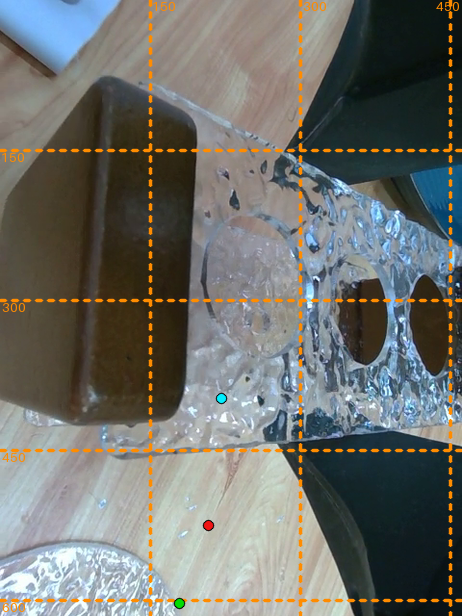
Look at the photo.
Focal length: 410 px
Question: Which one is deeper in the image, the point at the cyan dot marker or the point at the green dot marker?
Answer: point at the green dot marker

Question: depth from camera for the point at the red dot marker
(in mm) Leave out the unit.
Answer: 181

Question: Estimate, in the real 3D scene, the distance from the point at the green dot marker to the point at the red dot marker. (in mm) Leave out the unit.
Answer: 32

